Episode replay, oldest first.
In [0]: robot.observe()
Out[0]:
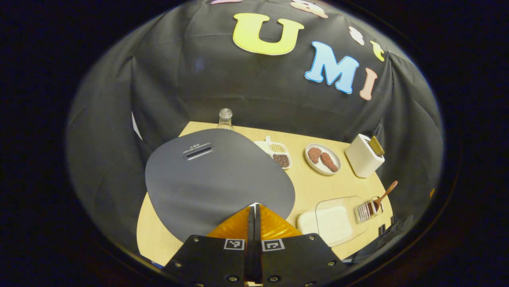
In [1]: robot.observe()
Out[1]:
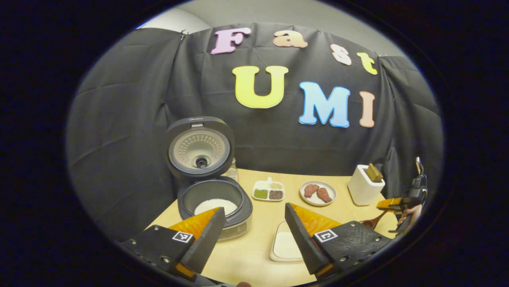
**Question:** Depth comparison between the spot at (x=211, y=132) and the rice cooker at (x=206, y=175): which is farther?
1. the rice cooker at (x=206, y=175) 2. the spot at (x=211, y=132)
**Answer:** 1

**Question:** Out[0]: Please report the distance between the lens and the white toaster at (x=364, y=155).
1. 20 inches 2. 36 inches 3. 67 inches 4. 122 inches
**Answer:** 1

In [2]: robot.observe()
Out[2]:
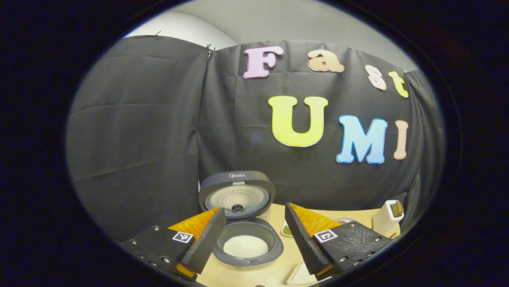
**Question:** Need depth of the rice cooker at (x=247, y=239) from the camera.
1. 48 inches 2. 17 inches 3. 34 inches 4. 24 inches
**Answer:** 2

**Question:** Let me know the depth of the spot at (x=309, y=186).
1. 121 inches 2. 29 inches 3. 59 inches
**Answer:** 2

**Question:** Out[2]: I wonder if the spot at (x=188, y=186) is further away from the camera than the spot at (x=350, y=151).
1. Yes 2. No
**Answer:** 1

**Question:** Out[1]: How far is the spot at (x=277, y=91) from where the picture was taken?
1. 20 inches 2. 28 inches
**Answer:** 2

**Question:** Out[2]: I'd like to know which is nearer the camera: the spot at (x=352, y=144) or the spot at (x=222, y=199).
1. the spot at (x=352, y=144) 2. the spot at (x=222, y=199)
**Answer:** 2

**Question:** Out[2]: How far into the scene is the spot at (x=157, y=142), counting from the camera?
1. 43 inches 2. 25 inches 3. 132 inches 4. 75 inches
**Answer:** 2

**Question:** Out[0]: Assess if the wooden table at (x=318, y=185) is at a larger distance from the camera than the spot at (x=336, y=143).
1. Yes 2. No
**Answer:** 2

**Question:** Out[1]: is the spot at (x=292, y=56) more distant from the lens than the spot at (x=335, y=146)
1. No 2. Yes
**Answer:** 1

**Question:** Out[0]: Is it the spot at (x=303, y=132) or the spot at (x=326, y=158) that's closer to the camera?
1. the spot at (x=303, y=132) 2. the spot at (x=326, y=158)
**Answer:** 2

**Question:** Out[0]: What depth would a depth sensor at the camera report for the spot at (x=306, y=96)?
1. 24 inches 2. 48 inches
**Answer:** 1

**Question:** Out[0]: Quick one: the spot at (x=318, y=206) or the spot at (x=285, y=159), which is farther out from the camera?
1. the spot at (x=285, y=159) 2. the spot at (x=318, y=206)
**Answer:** 1

